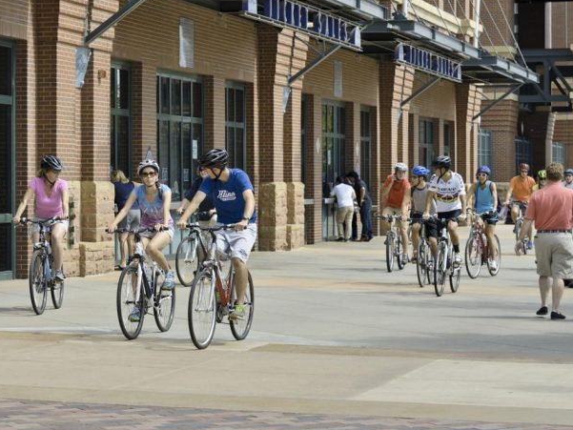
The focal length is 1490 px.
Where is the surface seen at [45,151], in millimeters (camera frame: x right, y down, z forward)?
(-3657, -967, 22393)

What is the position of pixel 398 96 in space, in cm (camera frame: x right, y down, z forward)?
(319, -339, 4274)

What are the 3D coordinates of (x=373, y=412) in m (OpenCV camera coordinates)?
(0.59, 1.36, 10.31)

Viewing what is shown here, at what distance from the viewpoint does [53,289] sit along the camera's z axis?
689 inches

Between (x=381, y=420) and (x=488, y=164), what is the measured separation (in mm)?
53406

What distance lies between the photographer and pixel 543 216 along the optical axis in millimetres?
17290

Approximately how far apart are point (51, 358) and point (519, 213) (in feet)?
77.6

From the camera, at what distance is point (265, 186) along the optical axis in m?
32.1

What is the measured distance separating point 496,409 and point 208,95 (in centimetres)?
1968

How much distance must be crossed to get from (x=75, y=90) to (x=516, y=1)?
52374 millimetres

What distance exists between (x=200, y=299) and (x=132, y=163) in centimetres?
1264

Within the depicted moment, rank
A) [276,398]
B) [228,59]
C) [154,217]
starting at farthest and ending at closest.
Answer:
[228,59] → [154,217] → [276,398]

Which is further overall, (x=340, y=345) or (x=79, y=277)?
(x=79, y=277)

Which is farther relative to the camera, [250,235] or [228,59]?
[228,59]

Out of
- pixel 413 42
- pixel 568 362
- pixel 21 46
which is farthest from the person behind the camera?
pixel 413 42

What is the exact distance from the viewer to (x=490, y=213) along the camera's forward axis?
25440mm

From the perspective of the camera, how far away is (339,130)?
39408mm

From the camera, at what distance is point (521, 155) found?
6764cm

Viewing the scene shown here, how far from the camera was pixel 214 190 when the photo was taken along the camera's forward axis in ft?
46.6

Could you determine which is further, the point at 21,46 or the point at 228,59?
the point at 228,59

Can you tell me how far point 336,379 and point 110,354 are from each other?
2490 millimetres

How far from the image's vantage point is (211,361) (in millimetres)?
13019

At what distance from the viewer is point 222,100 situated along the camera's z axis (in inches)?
1183
